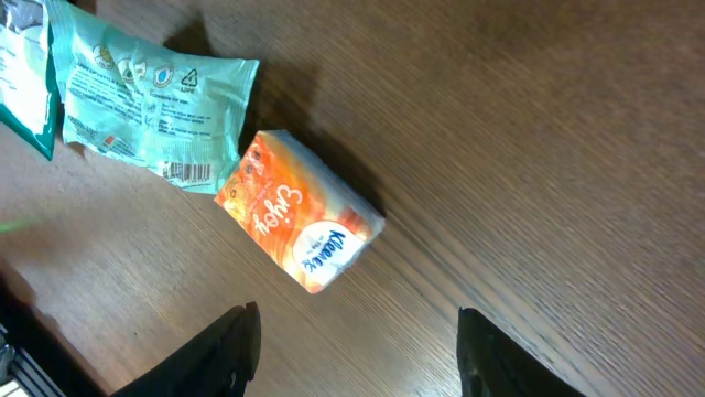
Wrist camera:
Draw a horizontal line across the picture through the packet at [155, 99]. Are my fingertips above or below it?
Below.
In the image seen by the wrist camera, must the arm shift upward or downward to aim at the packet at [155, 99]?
Up.
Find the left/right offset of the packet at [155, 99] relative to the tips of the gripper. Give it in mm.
95 millimetres to the left.
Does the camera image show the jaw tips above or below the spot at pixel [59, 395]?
Above.
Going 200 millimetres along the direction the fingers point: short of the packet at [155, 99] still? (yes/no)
No.
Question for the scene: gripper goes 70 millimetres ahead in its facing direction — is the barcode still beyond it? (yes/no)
Yes.
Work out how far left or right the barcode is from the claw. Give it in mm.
81 millimetres to the left.
